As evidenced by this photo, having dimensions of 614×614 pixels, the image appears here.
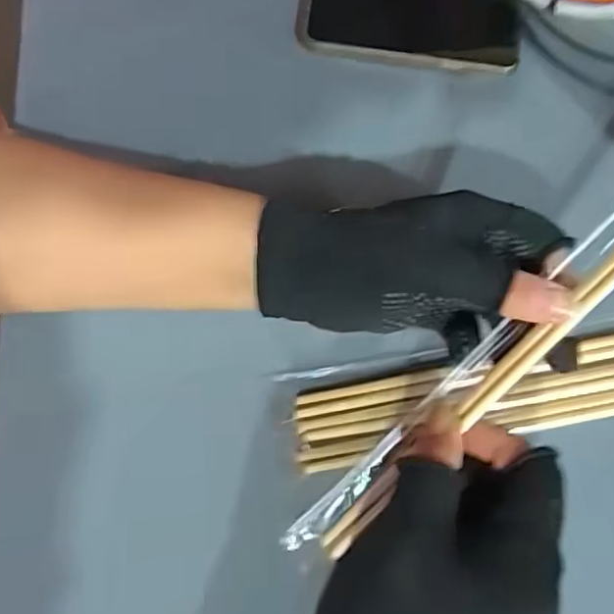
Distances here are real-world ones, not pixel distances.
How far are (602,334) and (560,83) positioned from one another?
6.96 inches

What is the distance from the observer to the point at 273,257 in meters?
0.273

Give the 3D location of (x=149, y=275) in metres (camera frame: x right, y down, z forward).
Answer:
(-0.072, -0.017, 0.296)

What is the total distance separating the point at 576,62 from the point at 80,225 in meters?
0.343

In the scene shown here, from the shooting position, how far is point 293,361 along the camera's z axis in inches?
13.08

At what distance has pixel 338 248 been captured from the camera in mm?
264

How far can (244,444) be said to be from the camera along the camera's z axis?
0.317 metres

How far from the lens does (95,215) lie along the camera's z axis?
28.2 centimetres

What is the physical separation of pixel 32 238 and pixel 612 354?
0.301 metres

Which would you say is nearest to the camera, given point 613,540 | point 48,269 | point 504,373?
point 504,373

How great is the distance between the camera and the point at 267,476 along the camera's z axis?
31.1 centimetres

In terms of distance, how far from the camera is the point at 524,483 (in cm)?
25.1

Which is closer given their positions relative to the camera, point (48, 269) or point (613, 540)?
point (48, 269)

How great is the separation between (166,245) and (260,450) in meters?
0.110

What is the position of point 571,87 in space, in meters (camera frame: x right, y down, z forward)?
(0.182, -0.151, 0.397)

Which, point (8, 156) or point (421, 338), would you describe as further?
point (421, 338)

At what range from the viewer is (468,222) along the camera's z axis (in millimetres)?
273

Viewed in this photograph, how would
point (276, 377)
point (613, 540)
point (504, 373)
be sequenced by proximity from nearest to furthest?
point (504, 373), point (276, 377), point (613, 540)

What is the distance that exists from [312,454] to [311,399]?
0.087 feet

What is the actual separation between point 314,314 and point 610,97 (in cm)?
27.3

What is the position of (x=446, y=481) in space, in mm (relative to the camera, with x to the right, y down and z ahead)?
(55, 66, 246)

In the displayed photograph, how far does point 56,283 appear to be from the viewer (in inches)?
11.97

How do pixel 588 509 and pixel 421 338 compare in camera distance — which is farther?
pixel 588 509
